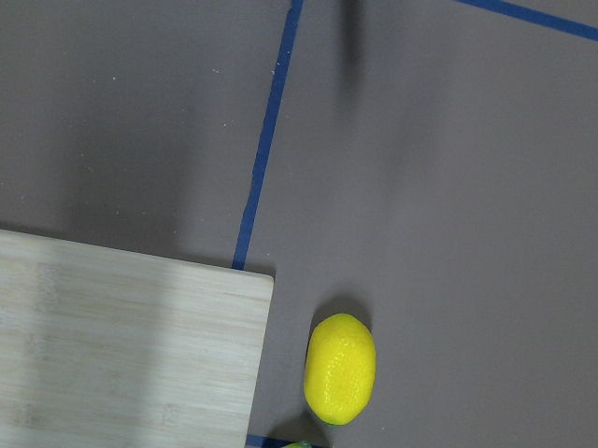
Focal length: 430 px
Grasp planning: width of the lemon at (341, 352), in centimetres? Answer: The true width of the lemon at (341, 352) is 5.3 centimetres.
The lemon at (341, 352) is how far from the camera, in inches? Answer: From the viewpoint of this photo, the lemon at (341, 352) is 12.7 inches away.
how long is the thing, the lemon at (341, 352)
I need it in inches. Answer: The longest measurement of the lemon at (341, 352) is around 3.3 inches.
